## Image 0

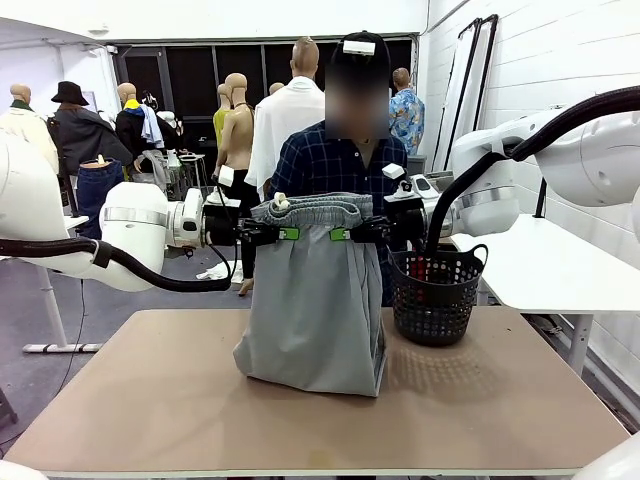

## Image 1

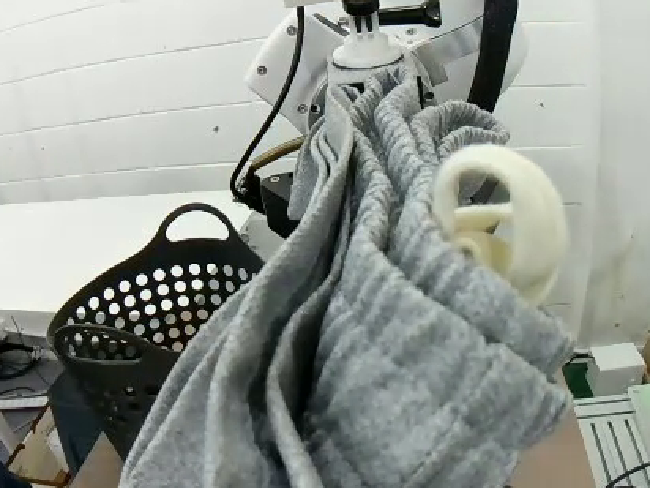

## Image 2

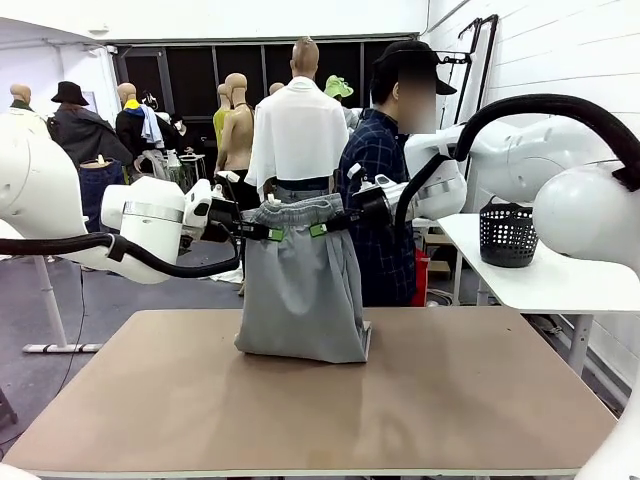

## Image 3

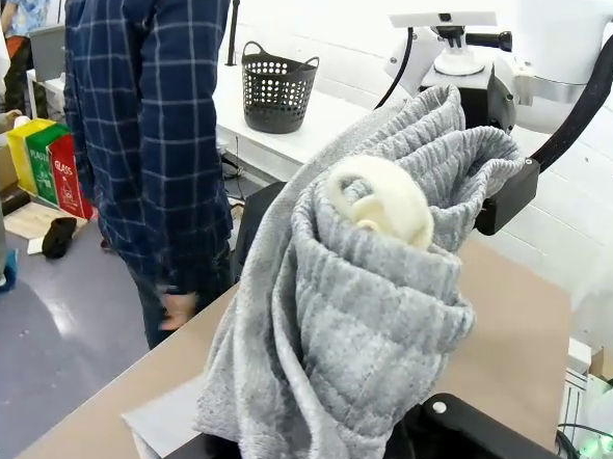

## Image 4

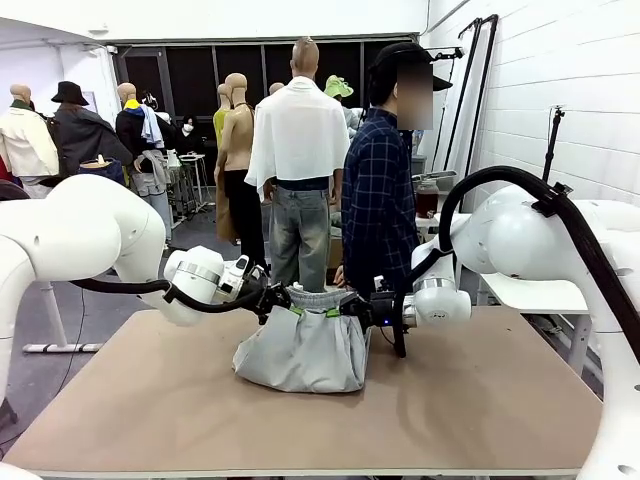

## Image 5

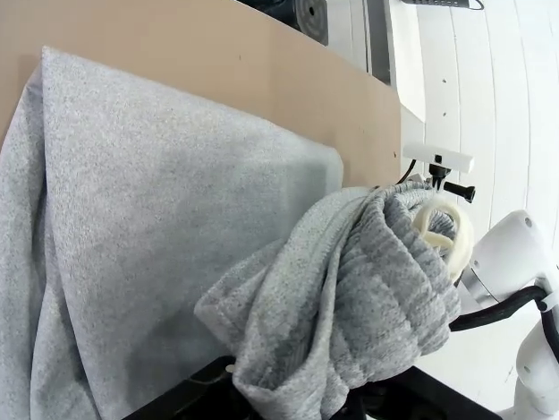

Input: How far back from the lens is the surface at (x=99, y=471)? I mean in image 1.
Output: around 60 centimeters
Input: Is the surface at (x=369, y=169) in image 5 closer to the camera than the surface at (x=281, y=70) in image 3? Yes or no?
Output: yes
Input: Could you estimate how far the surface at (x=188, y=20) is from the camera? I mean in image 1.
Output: around 164 centimeters
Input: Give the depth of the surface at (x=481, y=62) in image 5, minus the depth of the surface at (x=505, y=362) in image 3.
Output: 71 centimeters
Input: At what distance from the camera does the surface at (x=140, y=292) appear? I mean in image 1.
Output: around 67 centimeters
